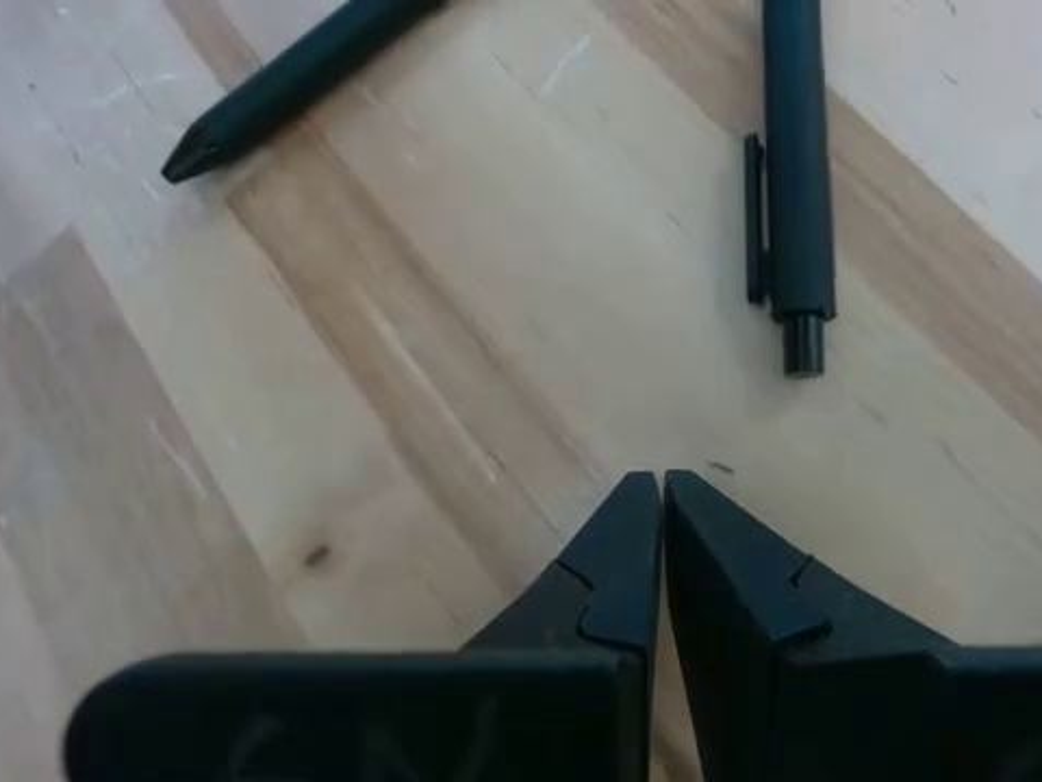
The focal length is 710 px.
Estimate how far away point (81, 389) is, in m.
0.142
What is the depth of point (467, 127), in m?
0.137
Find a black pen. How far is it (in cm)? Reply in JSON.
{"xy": [322, 46], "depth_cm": 14.0}
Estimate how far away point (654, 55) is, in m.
0.132
